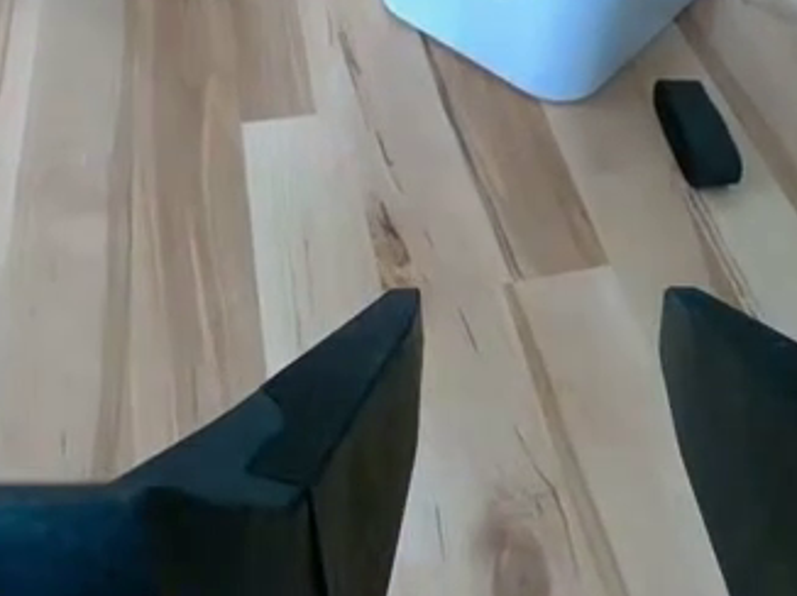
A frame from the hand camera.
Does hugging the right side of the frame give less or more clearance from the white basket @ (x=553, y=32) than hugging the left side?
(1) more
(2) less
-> 2
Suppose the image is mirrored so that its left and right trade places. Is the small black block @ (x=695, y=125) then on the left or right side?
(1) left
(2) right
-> 1
